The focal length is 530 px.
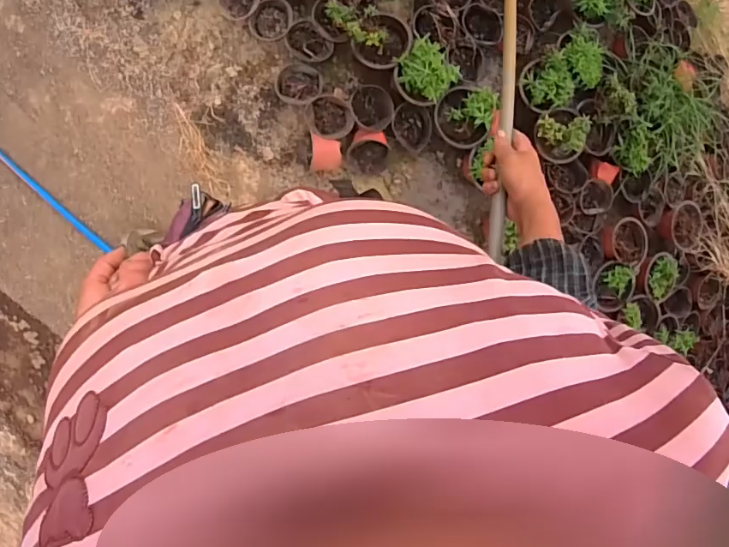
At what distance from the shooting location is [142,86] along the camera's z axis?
1.306 meters

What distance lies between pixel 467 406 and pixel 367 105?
4.206 feet

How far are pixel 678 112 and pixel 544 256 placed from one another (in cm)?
139.5

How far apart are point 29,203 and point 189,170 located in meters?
0.507

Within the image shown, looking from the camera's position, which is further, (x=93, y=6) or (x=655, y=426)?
(x=93, y=6)

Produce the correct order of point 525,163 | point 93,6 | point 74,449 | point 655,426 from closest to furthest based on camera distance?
point 655,426, point 74,449, point 525,163, point 93,6

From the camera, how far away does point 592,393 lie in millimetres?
211

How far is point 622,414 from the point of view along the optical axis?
200 millimetres

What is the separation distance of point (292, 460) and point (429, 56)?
1242 mm

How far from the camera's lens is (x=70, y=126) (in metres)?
1.287

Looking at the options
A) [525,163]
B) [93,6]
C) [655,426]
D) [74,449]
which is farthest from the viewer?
[93,6]

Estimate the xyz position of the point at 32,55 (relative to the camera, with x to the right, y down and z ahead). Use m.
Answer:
(-0.962, -0.612, 1.220)

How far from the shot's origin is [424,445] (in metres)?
0.185

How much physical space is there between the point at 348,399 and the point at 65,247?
143.4 cm

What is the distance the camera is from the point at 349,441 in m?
0.188

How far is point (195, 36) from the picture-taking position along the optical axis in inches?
52.11

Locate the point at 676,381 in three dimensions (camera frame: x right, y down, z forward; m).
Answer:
(0.149, 0.056, 0.217)

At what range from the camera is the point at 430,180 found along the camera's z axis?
1470 mm

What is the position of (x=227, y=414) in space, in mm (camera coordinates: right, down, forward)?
(-54, 58, 205)

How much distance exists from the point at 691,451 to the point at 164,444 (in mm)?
221

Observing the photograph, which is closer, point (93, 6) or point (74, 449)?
point (74, 449)

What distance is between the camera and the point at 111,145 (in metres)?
1.302
